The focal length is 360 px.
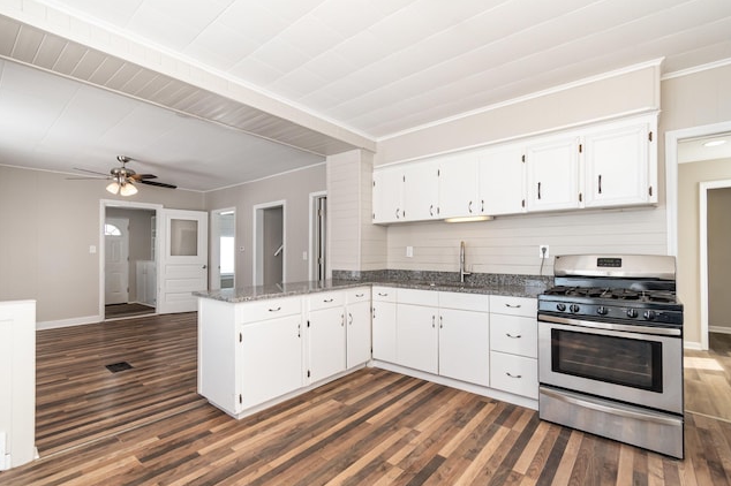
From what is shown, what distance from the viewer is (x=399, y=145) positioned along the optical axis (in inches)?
164

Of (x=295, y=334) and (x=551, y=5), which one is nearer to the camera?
(x=551, y=5)

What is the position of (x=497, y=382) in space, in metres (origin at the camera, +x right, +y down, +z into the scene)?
(1.09, 1.15, 2.99)

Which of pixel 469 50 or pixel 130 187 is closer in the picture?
pixel 469 50

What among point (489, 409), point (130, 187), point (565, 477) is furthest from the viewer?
point (130, 187)

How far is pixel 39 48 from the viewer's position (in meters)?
2.07

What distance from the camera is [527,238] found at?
344 centimetres

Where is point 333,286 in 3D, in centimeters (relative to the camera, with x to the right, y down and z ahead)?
(-31, 42, 351)

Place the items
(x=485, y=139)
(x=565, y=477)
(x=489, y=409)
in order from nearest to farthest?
(x=565, y=477)
(x=489, y=409)
(x=485, y=139)

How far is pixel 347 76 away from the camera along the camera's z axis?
2.87m

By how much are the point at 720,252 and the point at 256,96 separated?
6.44 metres

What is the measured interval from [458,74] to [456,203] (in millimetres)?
1223

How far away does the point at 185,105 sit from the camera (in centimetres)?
288

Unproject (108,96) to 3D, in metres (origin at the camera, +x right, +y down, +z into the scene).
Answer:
(-2.23, -1.28, 3.15)

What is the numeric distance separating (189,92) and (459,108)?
92.8 inches

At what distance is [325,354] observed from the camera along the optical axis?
335 cm

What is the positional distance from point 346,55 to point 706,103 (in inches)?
106

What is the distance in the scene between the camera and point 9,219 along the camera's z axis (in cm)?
558

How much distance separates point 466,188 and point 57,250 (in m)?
6.62

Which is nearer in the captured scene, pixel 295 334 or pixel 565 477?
pixel 565 477

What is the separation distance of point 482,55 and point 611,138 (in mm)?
1208

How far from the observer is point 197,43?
2.38 m

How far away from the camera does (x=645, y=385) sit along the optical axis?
2.29 metres
